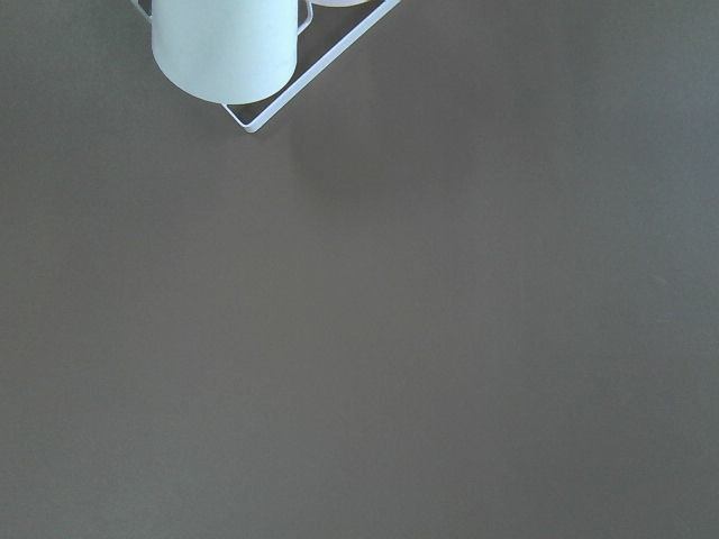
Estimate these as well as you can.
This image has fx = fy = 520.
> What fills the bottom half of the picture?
A plain, dark grey flat surface
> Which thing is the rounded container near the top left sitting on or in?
A white-edged tray or rack
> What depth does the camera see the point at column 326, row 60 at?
Around 355 millimetres
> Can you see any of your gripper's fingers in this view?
No, none of my gripper's fingers are visible in this view.
